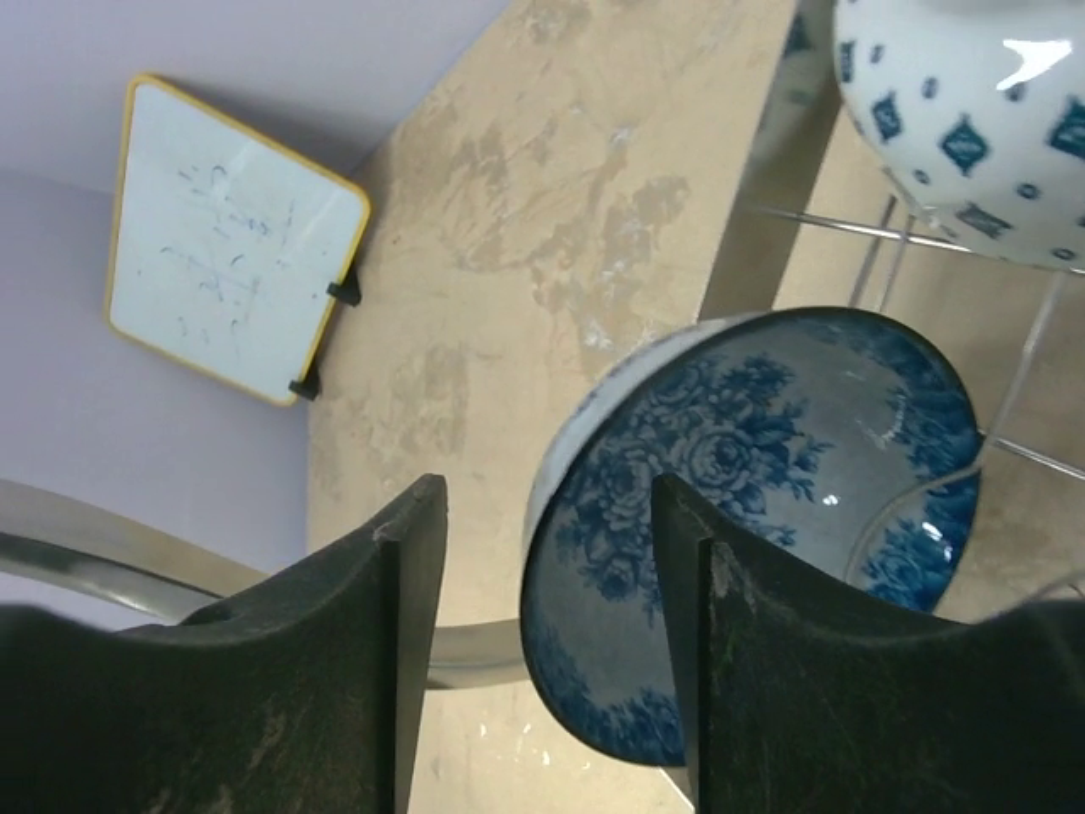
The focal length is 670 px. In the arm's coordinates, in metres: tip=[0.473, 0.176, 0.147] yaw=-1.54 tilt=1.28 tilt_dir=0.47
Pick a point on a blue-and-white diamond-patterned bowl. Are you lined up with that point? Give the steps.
Blue-and-white diamond-patterned bowl: pixel (962, 92)
Where the gripper would land if lowered vertically: (874, 494)
Offset right in the picture: about 0.077 m
Offset up in the picture: about 0.069 m
Picture right, in the arm's axes = (cos(yaw), sin(yaw)) = (cos(-1.54), sin(-1.54)) = (0.031, -1.000)
Picture up, in the arm's axes = (-sin(yaw), cos(yaw)) = (1.000, 0.031)
Move = offset right * picture right + offset up * picture up = 0.077 * (0.031, -1.000) + 0.069 * (1.000, 0.031) = (0.071, -0.075) m
Goal = tip + move = (0.473, 0.176) + (0.071, -0.075) = (0.544, 0.101) m
Distance to move = sqrt(0.071^2 + (-0.075)^2) = 0.103 m
Lined up (within 0.02 m)? 0.103 >= 0.02, so no
